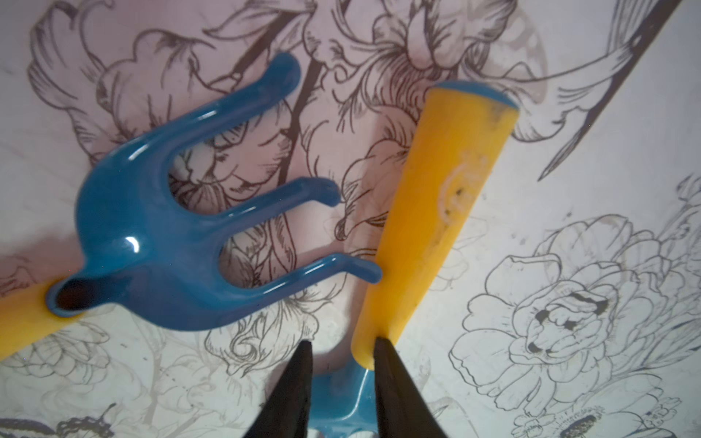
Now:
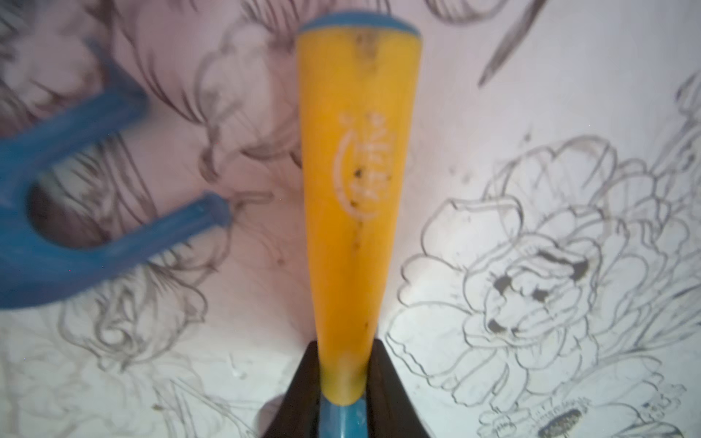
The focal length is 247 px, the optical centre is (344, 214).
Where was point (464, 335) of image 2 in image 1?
[509, 354]
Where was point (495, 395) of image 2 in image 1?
[528, 402]
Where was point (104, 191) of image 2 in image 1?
[263, 245]
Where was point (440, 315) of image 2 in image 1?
[491, 338]
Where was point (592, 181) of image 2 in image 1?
[613, 244]
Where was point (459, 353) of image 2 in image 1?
[504, 368]
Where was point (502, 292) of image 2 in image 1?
[541, 322]
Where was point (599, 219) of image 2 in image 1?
[618, 271]
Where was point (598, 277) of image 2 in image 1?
[615, 312]
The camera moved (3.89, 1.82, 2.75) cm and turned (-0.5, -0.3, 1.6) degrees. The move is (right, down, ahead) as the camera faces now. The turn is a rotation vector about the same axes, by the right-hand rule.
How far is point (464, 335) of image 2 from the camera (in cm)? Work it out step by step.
In image 1: (509, 354)
Lens distortion: small, but non-square pixels can throw off triangulation
Depth ≈ 10.1 cm
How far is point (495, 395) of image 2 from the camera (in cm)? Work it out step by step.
In image 1: (528, 402)
Lens distortion: small, but non-square pixels can throw off triangulation
Depth ≈ 11.4 cm
